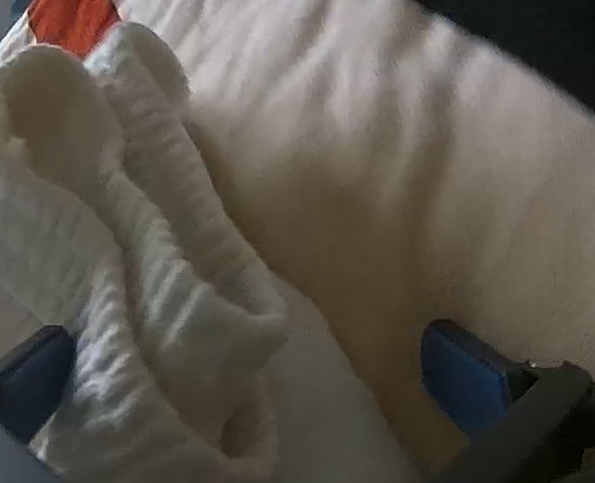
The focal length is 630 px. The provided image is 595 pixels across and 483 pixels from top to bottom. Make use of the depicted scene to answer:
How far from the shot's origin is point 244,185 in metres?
0.239

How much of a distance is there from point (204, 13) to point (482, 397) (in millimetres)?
290

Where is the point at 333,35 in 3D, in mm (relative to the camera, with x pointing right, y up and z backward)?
(14, 80, -237)

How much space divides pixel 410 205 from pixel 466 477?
0.384 ft

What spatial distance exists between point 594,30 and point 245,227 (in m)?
0.136

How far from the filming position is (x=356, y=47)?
22.3cm

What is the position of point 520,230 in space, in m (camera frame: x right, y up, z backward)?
(0.055, 0.002, -0.150)

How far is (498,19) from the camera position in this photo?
17.9 cm

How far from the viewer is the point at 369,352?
170mm

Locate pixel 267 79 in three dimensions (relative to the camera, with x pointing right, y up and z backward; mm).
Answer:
(-12, 67, -255)

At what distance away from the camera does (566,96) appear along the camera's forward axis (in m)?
0.152

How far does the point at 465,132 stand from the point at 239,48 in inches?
5.71

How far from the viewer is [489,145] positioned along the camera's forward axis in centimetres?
16.6

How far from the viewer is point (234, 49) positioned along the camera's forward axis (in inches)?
11.30

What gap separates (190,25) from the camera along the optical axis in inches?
13.28

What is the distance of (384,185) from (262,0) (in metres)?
0.150

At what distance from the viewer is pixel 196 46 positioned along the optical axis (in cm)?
32.0
